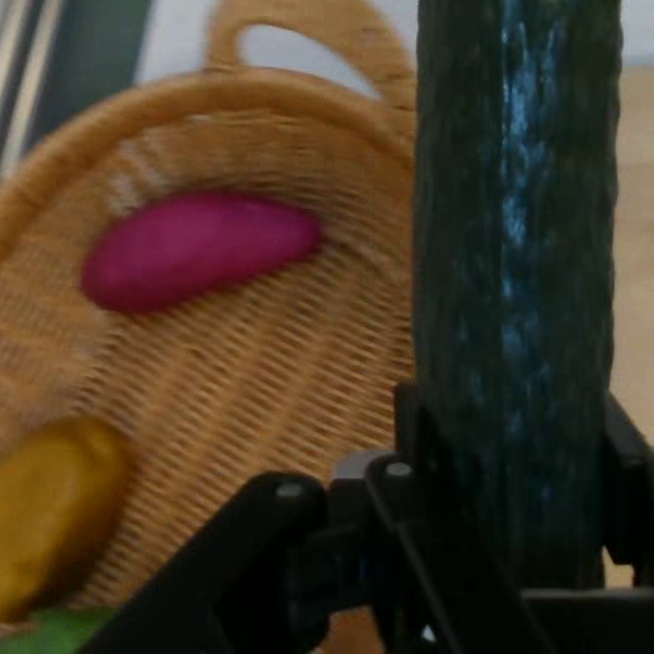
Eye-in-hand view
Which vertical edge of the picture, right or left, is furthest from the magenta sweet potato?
right
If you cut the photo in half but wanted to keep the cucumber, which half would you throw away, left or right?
left
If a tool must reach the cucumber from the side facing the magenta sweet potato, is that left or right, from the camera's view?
left
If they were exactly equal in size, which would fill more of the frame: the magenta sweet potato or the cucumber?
the cucumber
